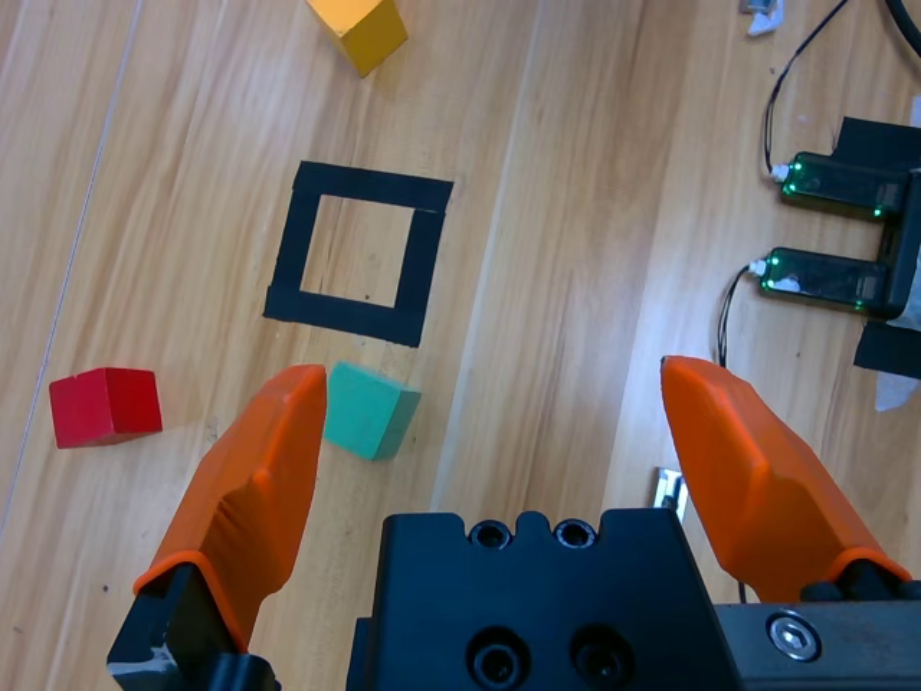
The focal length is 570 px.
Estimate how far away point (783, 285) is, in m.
0.284
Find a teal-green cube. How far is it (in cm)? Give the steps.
Location: (369, 409)
Edge pixels: (347, 449), (381, 374)
Size in the image = √((381 - 347)² + (449 - 374)²) = 82 px
Real size ≈ 4.2 cm
Distance from the camera = focal length · real size / size in the image = 570 · 4.2 / 82 = 29.2 cm
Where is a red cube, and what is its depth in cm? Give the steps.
Location: (107, 403)
Edge pixels: (99, 368), (110, 442)
Size in the image = √((110 - 99)² + (442 - 368)²) = 75 px
Real size ≈ 4.4 cm
Distance from the camera = focal length · real size / size in the image = 570 · 4.4 / 75 = 33.4 cm
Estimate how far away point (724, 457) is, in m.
0.104
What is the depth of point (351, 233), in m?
0.348
